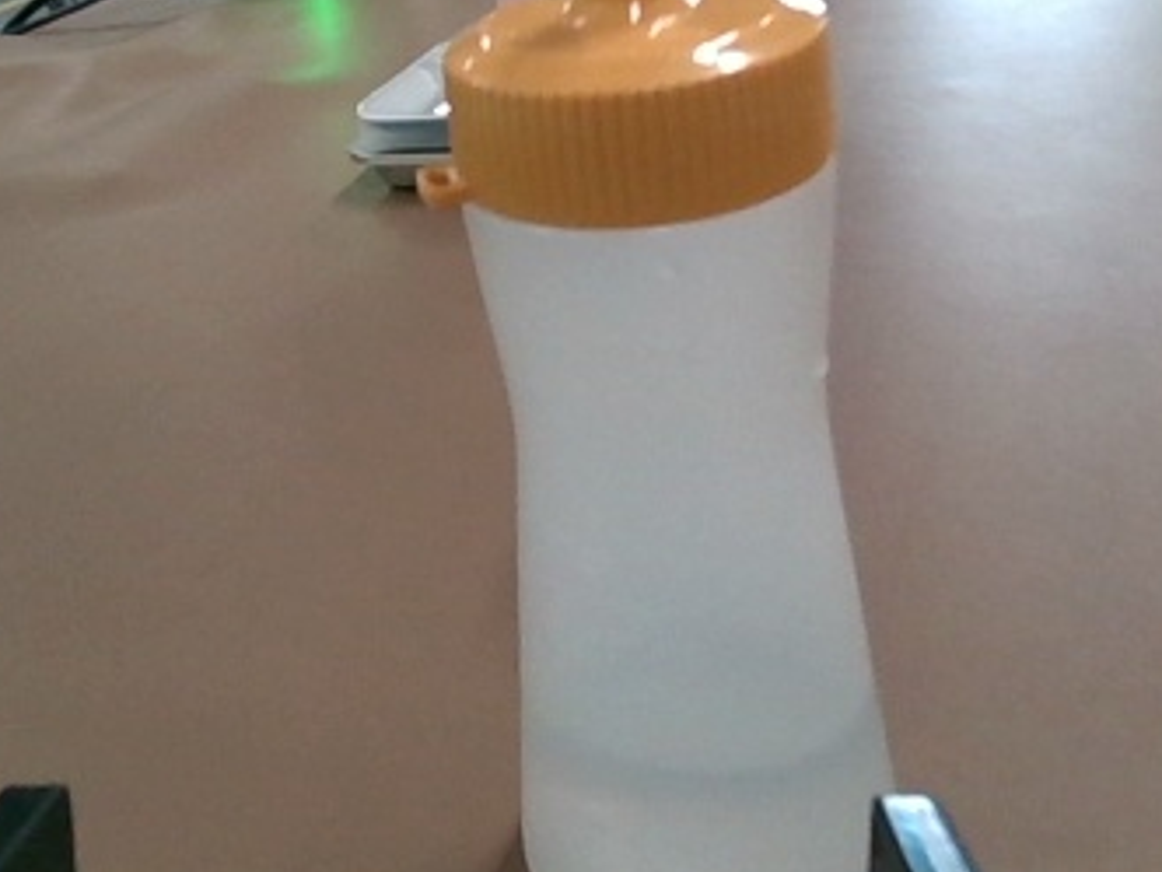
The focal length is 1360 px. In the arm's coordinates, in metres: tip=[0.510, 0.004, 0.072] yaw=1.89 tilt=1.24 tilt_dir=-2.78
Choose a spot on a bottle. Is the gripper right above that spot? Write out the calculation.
Bottle: at (670, 502)
Going straight down, the gripper lands: below the image
Error right in the image ≈ 0.026 m
Error up in the image ≈ 0.035 m
Image right, in the arm's axes = (cos(yaw), sin(yaw)) = (cos(1.89), sin(1.89)) = (-0.314, 0.949)
Image up, in the arm's axes = (-sin(yaw), cos(yaw)) = (-0.949, -0.314)
Move = error right × image right + error up × image up = 0.026 × (-0.314, 0.949) + 0.035 × (-0.949, -0.314) = (-0.041, 0.014) m
Goal = tip + move = (0.510, 0.004) + (-0.041, 0.014) = (0.469, 0.018) m
Distance to move = √((-0.041)² + 0.014²) = 0.043 m
Lined up (within 0.02 m)? 0.043 ≥ 0.02, so no
